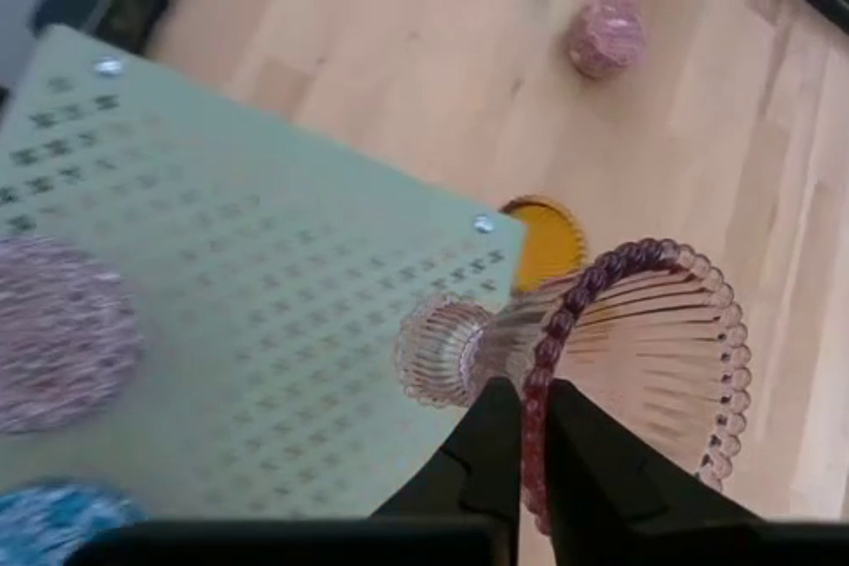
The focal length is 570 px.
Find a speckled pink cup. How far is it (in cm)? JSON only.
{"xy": [21, 333], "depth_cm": 17.1}
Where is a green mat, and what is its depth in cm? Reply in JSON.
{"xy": [257, 296], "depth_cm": 23.6}
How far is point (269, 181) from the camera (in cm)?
24.4
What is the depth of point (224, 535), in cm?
3.5
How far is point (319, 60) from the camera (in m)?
0.398
